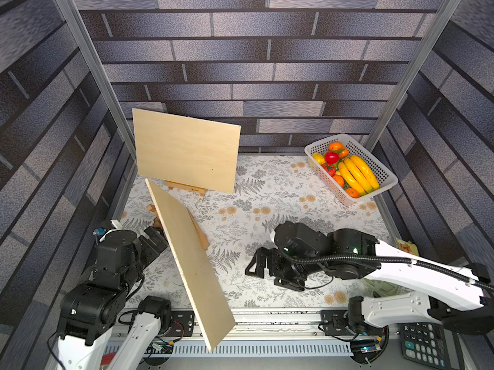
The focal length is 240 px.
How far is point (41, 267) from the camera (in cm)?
66.8
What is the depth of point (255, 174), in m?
1.16
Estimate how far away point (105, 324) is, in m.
0.40
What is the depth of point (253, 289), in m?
0.83
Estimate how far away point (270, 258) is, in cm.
53.9
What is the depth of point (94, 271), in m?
0.43
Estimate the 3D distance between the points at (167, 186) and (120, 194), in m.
0.25
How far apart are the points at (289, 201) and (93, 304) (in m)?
0.82
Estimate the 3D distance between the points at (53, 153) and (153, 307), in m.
0.54
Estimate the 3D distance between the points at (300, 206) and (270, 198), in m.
0.13
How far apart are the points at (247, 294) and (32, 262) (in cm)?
63.7
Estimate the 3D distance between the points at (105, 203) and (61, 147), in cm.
33.0
